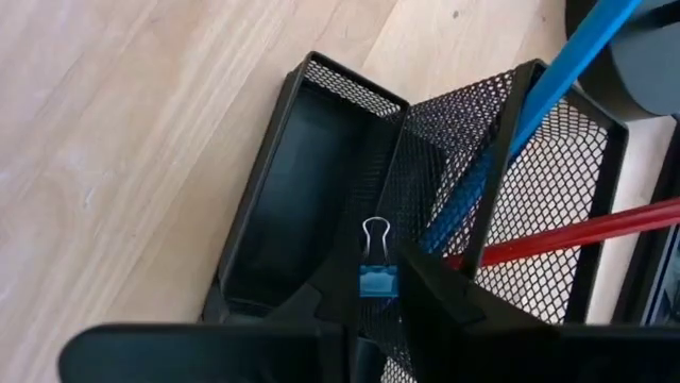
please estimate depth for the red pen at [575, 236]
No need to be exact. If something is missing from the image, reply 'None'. Roughly 12 cm.
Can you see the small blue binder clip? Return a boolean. True
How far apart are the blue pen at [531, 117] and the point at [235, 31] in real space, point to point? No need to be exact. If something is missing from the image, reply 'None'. Roughly 14 cm.
